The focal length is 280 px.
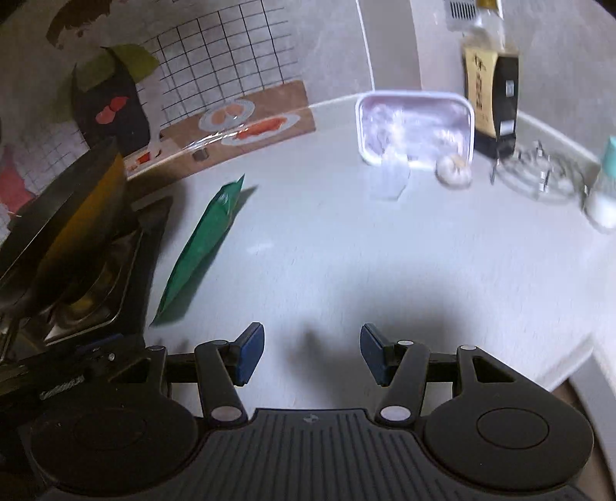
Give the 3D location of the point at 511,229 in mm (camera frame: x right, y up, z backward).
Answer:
(236, 37, -275)

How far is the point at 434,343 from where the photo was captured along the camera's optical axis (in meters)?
0.218

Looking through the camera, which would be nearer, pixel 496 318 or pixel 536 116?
pixel 496 318

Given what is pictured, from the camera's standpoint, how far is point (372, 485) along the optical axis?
38 mm

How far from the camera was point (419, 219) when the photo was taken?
31.9 cm

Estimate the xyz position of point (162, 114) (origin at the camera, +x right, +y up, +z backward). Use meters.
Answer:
(-0.292, 0.293, -0.470)

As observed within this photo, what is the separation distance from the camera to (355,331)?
24.4 centimetres

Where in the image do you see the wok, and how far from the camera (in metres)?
[66,216], 0.210 metres

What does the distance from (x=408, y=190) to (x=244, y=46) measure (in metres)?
0.404

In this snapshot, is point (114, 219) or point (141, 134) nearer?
point (114, 219)

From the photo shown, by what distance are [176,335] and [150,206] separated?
1.119 feet

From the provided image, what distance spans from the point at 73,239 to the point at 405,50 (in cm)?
52.5

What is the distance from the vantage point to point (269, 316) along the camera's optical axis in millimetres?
275

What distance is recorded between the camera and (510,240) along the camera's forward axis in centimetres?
26.6

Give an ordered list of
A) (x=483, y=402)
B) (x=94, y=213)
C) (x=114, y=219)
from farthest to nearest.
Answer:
(x=114, y=219), (x=94, y=213), (x=483, y=402)

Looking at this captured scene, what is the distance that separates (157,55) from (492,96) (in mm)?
576

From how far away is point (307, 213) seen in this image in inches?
14.68

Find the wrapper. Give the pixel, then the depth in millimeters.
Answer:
(200,246), 334 millimeters

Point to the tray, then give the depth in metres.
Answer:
(417, 124), 0.376 metres

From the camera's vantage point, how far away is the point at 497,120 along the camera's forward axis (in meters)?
0.327
